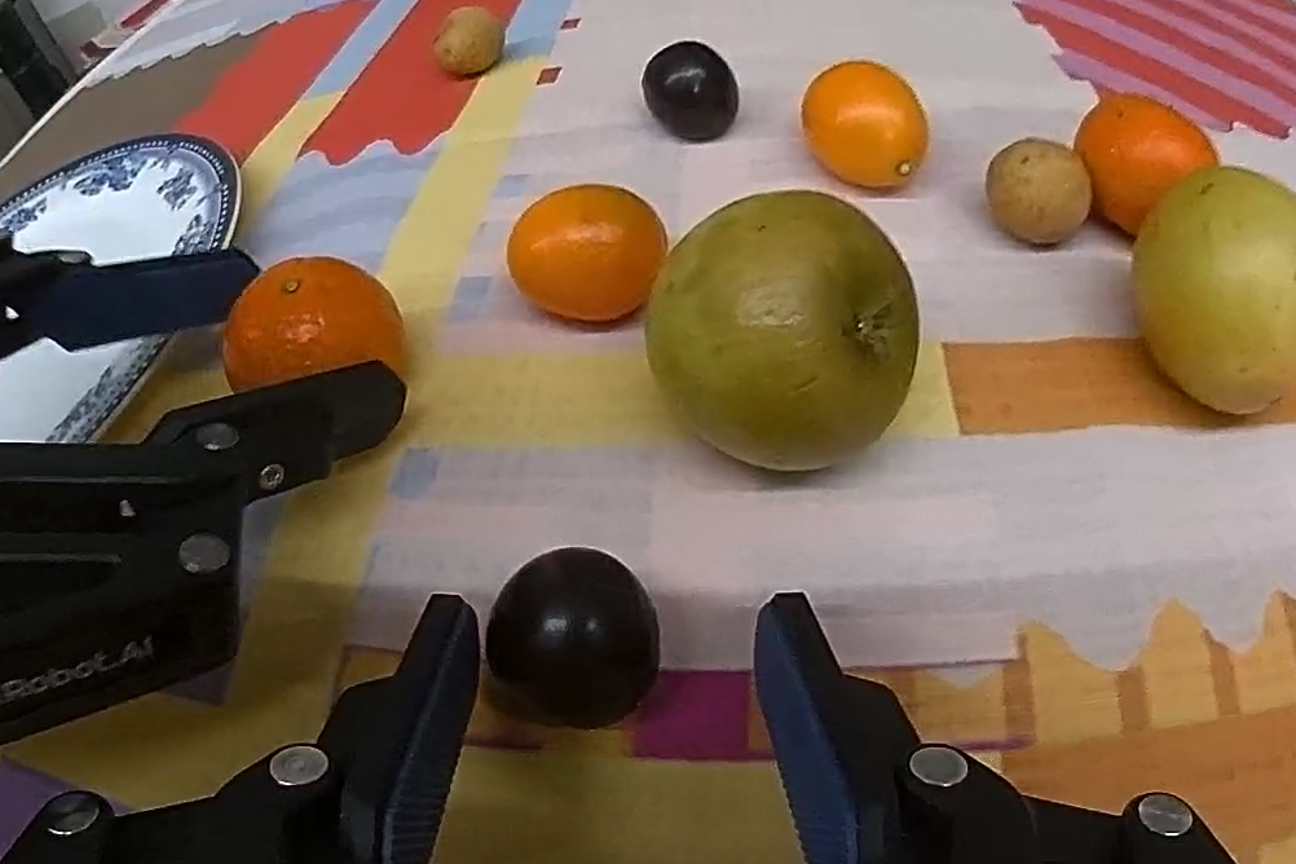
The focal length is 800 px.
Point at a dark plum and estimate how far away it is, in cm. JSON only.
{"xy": [573, 637], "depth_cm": 10.9}
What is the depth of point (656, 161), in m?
0.220
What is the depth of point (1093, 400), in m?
0.145
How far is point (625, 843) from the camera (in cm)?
10.8
